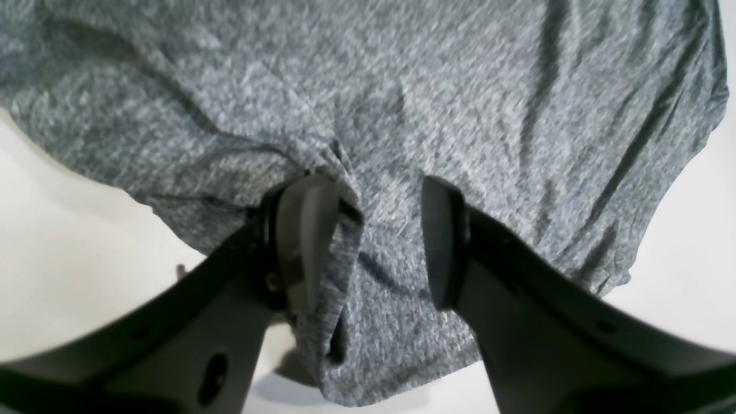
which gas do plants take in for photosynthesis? Carbon dioxide
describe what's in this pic A rumpled piece of speckled fabric, possibly a garment, lies on a plain flat surface with two gripper fingers reaching in over it.
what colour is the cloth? Heathered grey
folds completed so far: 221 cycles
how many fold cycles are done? 221 cycles
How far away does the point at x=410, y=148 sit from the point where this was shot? around 17.4 cm
